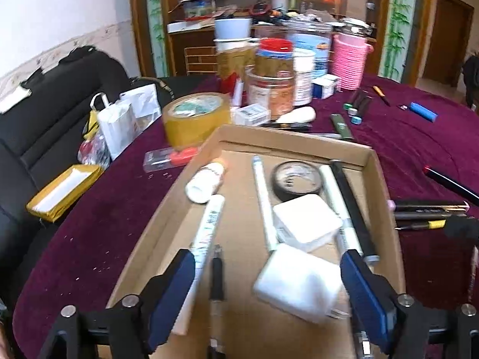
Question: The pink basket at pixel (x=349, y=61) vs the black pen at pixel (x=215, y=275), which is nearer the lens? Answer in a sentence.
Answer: Depth-wise, of the pink basket at pixel (x=349, y=61) and the black pen at pixel (x=215, y=275), the nearer is the black pen.

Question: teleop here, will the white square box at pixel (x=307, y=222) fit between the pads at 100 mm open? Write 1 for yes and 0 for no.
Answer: 1

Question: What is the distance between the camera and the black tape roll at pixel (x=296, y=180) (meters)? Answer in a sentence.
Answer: The black tape roll at pixel (x=296, y=180) sits 0.276 m from the camera.

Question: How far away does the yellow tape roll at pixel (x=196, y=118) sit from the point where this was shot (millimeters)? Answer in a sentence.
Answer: The camera is separated from the yellow tape roll at pixel (x=196, y=118) by 301 mm.

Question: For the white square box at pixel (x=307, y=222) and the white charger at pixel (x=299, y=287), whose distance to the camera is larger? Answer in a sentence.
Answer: Of the white square box at pixel (x=307, y=222) and the white charger at pixel (x=299, y=287), the one farther from the camera is the white square box.

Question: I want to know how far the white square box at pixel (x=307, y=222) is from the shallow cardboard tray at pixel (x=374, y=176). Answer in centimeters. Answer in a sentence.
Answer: From the white square box at pixel (x=307, y=222) to the shallow cardboard tray at pixel (x=374, y=176) it is 11.1 cm.

